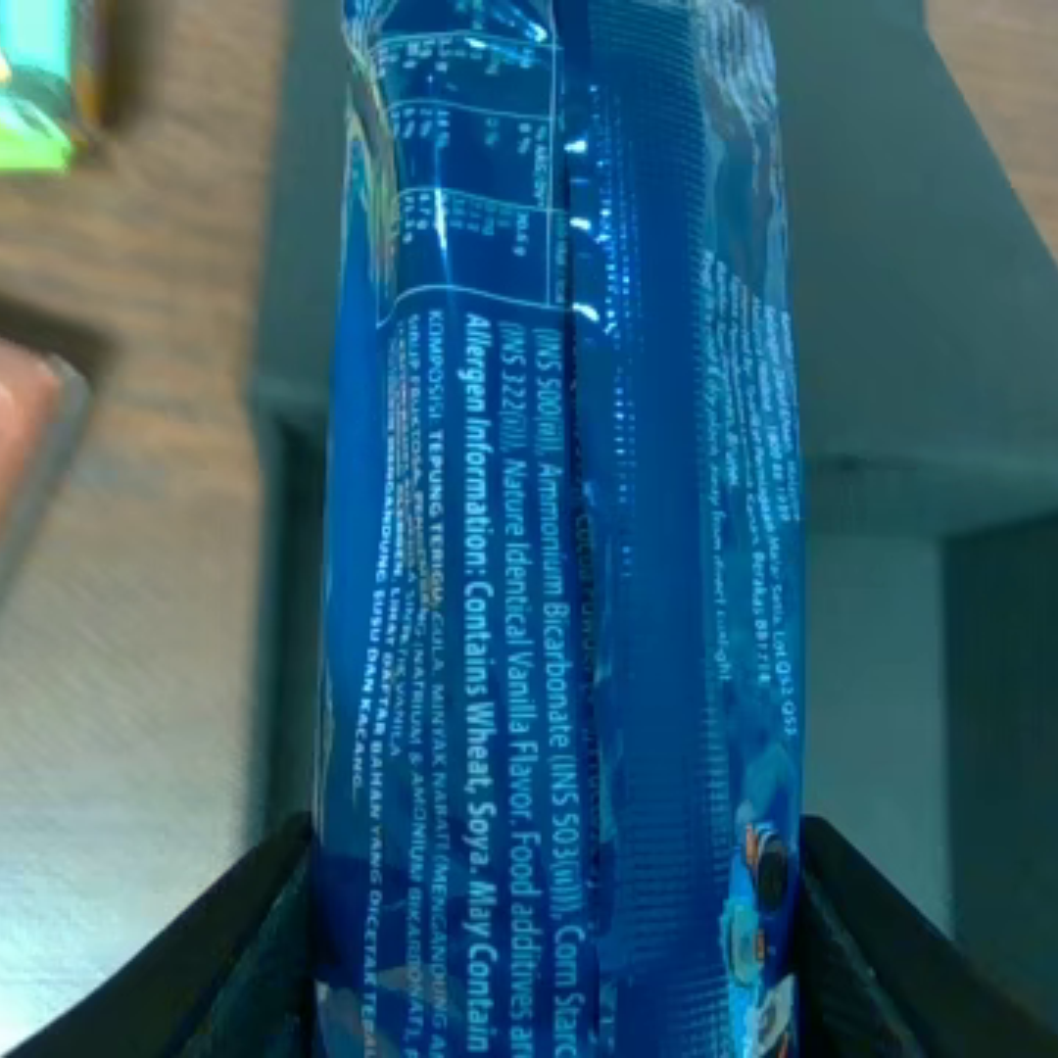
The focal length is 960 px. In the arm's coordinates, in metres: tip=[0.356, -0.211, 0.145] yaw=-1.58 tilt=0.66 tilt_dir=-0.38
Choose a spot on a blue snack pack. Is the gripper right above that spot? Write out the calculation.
Blue snack pack: pixel (556, 877)
Spot straight below the gripper: (540, 868)
Gap right in the image ≈ -0.006 m
Gap up in the image ≈ 0.004 m
Image right, in the arm's axes = (cos(yaw), sin(yaw)) = (cos(-1.58), sin(-1.58)) = (-0.009, -1.000)
Image up, in the arm's axes = (-sin(yaw), cos(yaw)) = (1.000, -0.009)
Move = gap right × image right + gap up × image up = -0.006 × (-0.009, -1.000) + 0.004 × (1.000, -0.009) = (0.004, 0.006) m
Goal = tip + move = (0.356, -0.211) + (0.004, 0.006) = (0.360, -0.205) m
Length of the move = √(0.004² + 0.006²) = 0.007 m
Lined up (within 0.02 m)? 0.007 < 0.02, so yes
